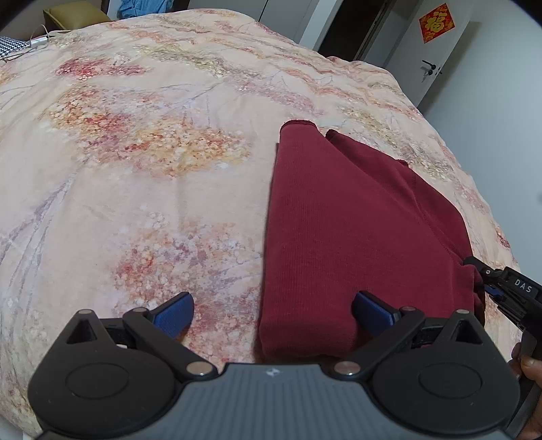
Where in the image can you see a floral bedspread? 135,169
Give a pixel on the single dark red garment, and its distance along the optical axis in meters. 356,230, 0.180 metres
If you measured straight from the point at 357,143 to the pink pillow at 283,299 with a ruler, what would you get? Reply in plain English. There isn't a pink pillow in this view.
